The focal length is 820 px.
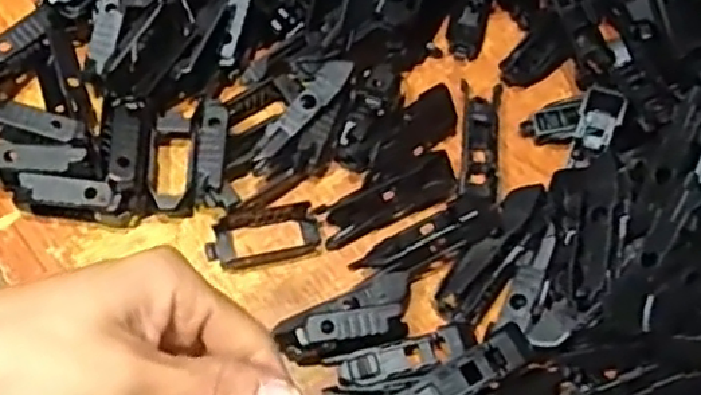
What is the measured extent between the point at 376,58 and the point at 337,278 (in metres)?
0.11

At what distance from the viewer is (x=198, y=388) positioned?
0.789 ft

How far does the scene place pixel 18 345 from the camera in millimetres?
229

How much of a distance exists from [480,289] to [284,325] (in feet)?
0.30

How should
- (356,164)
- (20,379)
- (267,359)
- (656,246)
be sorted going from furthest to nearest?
(356,164), (656,246), (267,359), (20,379)

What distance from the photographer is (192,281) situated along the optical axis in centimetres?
25.7

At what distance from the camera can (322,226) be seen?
1.257ft

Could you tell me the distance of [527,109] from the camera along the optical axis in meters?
0.42

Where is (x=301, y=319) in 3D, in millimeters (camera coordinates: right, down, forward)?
(-21, 51, 345)

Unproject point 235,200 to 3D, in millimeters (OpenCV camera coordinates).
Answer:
(-52, 2, 370)

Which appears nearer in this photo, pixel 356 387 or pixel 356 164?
pixel 356 387

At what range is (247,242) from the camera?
1.245ft

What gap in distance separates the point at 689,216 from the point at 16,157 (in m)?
0.28

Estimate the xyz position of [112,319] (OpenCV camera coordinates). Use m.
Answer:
(-0.070, 0.036, 0.240)

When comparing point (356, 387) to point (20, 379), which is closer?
point (20, 379)

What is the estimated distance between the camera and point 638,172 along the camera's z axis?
0.37 metres

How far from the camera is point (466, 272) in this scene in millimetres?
362

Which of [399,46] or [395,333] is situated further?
[399,46]

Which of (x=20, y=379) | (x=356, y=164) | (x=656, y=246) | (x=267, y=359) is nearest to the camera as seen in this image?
(x=20, y=379)

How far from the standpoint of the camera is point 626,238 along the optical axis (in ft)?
1.19

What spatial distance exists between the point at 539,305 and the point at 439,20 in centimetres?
15.7

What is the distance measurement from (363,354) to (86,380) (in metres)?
0.14

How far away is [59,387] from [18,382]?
0.46 inches
